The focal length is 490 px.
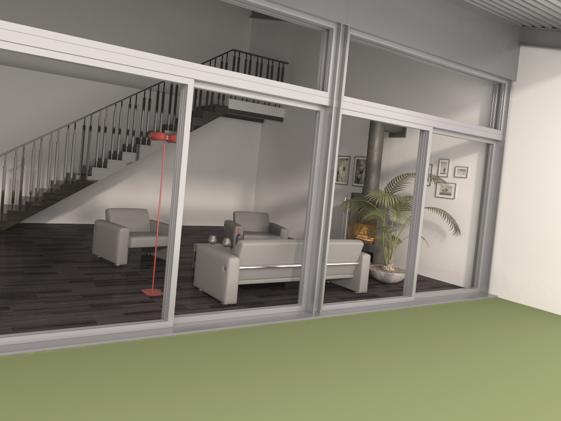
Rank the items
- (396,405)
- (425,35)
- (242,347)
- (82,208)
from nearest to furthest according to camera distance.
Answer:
(396,405) → (242,347) → (425,35) → (82,208)

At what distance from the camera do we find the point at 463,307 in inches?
242

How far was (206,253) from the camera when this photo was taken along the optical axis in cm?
556

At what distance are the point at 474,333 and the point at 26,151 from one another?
8633mm

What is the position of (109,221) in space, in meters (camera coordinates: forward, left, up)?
(6.95, 2.45, -0.43)

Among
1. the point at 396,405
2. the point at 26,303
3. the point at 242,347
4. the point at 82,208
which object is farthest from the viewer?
the point at 82,208

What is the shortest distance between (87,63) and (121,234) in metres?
3.28

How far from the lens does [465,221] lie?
7.42m

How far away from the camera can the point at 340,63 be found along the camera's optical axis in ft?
16.8

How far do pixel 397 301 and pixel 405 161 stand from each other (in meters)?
3.22

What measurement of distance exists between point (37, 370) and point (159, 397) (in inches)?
35.7

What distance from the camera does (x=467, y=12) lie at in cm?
614

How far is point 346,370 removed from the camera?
149 inches

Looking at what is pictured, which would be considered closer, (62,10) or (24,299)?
(24,299)

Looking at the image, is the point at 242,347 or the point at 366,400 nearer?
the point at 366,400

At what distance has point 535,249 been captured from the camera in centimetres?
652

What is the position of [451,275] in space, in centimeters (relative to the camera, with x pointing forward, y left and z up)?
(757, -267, -131)

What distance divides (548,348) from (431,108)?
438cm

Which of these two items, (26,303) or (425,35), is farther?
(425,35)

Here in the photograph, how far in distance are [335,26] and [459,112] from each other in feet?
11.3

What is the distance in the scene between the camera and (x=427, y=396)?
11.3ft

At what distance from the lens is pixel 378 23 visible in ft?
17.4

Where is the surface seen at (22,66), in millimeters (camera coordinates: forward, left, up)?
(10254, 5456, 2652)
